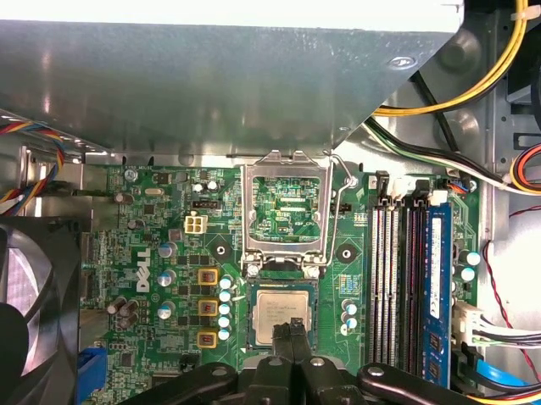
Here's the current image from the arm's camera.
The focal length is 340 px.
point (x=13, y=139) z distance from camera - 15.2 centimeters
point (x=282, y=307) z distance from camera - 19.5 centimeters
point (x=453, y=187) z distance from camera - 19.0 centimeters
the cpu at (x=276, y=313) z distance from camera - 19.4 centimeters
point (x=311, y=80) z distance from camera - 8.7 centimeters
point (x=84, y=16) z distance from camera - 6.2 centimeters
